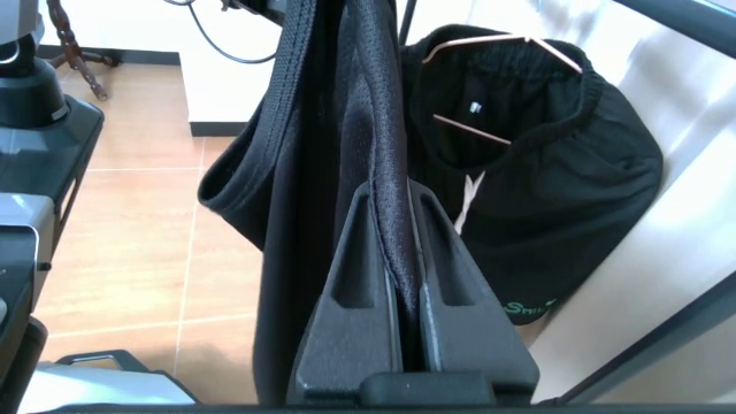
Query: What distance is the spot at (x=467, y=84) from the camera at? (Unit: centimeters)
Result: about 49.1 cm
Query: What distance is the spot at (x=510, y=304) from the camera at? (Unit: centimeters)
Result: about 64.9 cm
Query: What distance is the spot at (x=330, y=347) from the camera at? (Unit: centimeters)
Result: about 7.5 cm
